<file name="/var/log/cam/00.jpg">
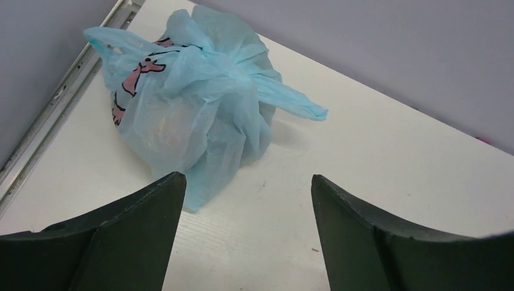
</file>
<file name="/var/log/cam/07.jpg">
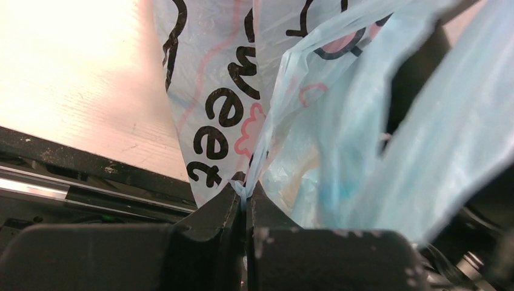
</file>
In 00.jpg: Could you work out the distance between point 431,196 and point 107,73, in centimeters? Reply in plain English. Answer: They're about 58.9 cm apart.
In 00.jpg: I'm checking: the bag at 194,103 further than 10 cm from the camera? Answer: yes
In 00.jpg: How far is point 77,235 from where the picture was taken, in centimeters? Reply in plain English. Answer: I'd say 6.3 cm.
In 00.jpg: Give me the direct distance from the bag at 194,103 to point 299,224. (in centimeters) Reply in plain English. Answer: About 24.5 cm, straight-line.
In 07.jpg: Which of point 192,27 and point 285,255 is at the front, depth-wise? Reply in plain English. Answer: Point 285,255, by the look of it.
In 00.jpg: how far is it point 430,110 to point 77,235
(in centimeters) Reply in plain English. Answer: Close to 69.4 cm.
